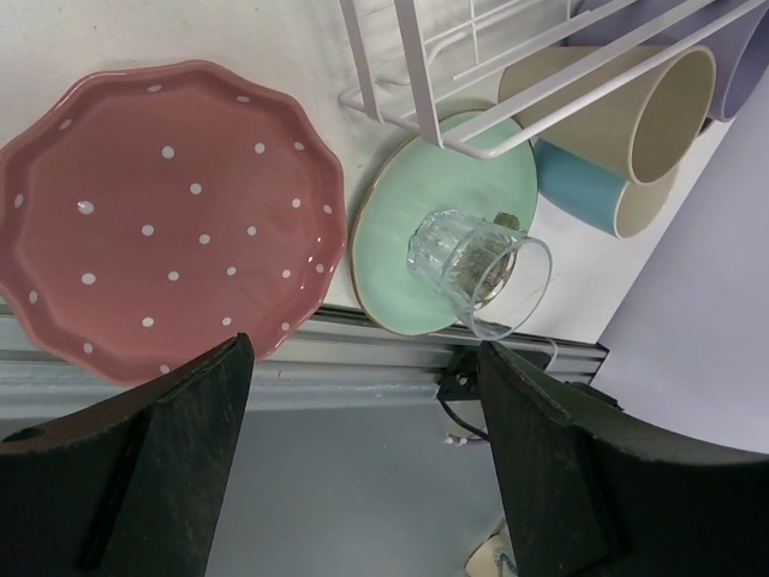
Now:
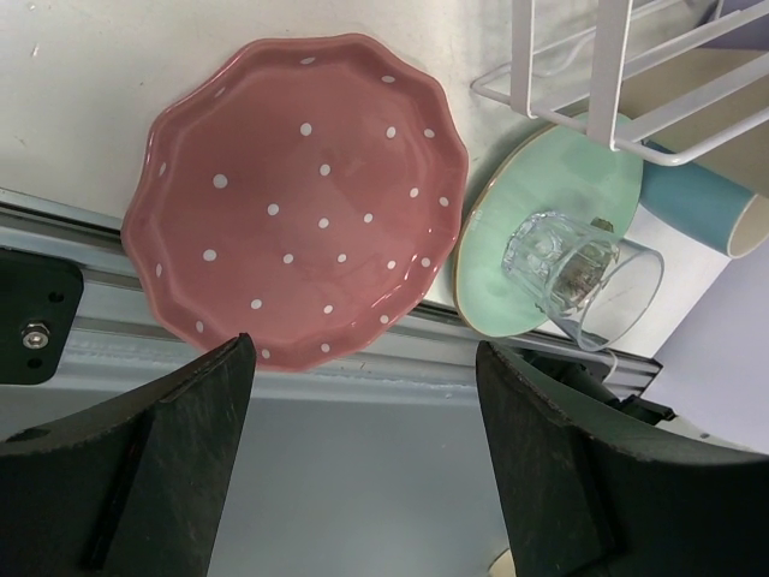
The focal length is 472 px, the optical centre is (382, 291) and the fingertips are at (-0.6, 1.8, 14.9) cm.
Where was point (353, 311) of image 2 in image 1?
[254, 321]
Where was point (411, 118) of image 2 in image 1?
[277, 133]
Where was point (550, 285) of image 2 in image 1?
[445, 281]
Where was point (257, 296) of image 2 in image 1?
[147, 314]
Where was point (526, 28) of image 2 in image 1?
[360, 46]
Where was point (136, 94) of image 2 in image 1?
out of view
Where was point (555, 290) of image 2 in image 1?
[459, 285]
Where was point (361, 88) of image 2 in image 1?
[218, 109]
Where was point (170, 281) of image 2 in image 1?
[48, 307]
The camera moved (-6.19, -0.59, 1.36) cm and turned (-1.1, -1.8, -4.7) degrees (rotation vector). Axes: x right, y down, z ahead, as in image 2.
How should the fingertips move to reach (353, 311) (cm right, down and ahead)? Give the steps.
Same point in image 1: (254, 321)
Lens distortion: small
With the camera's turn undone = (254, 321) rotated by (1.1, 1.8, 4.7) degrees = (268, 302)
Shift in x = 268 - 353 = -85 px
Pixels from centre = 268 - 382 = -114 px
Depth = (focal length * move right - pixels from centre * move ahead) / shift = (472 * (-6.19) - (-114) * 1.36) / (-85) = (-2921.68 - (-155.04)) / (-85) = -2766.64 / (-85) = 32.5 cm
Right of the camera = (x - centre x) * depth / focal length = (353 - 382) * 32.5 / 472 = -2.0 cm
Down from the camera = (y - centre y) * depth / focal length = (311 - 291) * 32.5 / 472 = 1.4 cm
Offset = (right, down, depth) - fingertips = (-2.0, 1.4, 32.5) - (-0.6, 1.8, 14.9) = (-1.4, -0.4, 17.6) cm
Would closing now pinch that exact spot? no
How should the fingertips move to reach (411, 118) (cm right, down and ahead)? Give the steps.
Same point in image 1: (277, 133)
Lens distortion: small
With the camera's turn undone = (277, 133) rotated by (1.1, 1.8, 4.7) degrees = (305, 116)
Shift in x = 305 - 411 = -106 px
Pixels from centre = 305 - 382 = -77 px
Depth = (focal length * move right - pixels from centre * move ahead) / shift = (472 * (-6.19) - (-77) * 1.36) / (-106) = (-2921.68 - (-104.72)) / (-106) = -2816.96 / (-106) = 26.6 cm
Right of the camera = (x - centre x) * depth / focal length = (411 - 382) * 26.6 / 472 = 1.6 cm
Down from the camera = (y - centre y) * depth / focal length = (118 - 291) * 26.6 / 472 = -9.7 cm
Offset = (right, down, depth) - fingertips = (1.6, -9.7, 26.6) - (-0.6, 1.8, 14.9) = (2.2, -11.5, 11.7) cm
Would closing now pinch that exact spot? no
